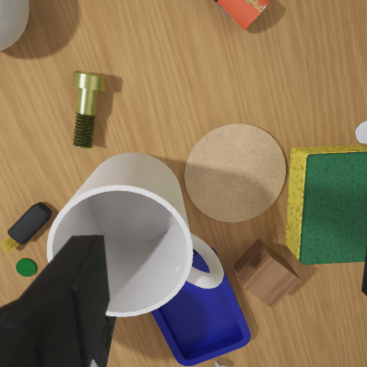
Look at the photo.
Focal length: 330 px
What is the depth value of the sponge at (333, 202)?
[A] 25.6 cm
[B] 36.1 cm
A
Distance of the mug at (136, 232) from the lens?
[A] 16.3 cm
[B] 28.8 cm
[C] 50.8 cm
B
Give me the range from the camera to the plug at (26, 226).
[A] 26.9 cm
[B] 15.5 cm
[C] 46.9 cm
A
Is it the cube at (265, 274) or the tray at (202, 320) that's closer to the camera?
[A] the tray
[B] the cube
B
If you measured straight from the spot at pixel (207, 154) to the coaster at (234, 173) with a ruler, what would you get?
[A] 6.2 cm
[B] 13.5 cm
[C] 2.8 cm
C
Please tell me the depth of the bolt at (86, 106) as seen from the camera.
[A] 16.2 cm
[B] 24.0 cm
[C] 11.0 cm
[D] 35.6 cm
B
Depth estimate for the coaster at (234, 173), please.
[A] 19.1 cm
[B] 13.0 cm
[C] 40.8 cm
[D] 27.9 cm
D
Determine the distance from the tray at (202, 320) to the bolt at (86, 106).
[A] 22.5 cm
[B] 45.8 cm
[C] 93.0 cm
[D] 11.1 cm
A
